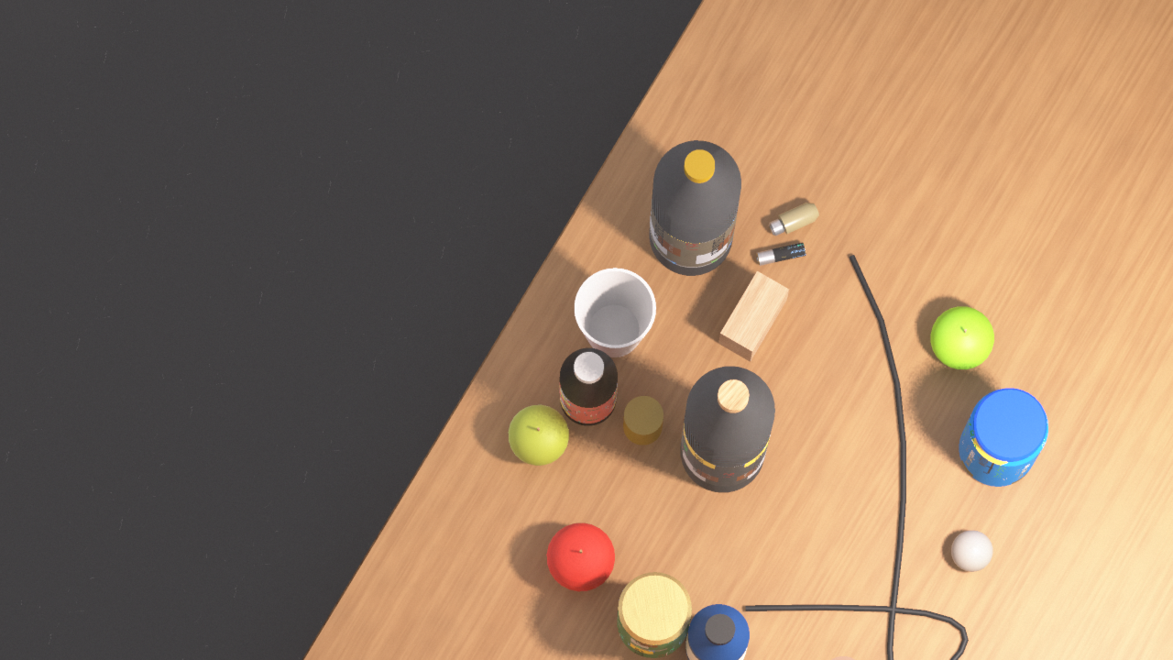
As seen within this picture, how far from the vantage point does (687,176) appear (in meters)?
4.44

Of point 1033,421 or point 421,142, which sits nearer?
point 1033,421

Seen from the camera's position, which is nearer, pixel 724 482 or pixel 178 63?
pixel 724 482

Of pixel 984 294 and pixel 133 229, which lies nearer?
pixel 984 294

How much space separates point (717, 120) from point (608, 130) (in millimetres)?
765

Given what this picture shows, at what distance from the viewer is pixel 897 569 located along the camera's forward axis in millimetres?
4659

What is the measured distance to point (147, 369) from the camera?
17.896 ft

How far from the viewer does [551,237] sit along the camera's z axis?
5.49 metres

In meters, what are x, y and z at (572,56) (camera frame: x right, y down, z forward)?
(-0.017, -0.335, 5.536)

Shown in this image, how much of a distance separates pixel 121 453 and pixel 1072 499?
1302mm

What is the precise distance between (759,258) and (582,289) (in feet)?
0.71

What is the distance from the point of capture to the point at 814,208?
4.72 m

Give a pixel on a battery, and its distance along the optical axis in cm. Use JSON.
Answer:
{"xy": [781, 254], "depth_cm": 471.7}

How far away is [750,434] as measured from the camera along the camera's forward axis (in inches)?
174.70

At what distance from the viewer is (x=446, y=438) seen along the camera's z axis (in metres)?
4.69

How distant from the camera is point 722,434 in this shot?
14.536ft

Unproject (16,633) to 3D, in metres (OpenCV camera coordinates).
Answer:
(-0.680, 0.362, 5.390)

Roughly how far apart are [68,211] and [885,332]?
123.4cm
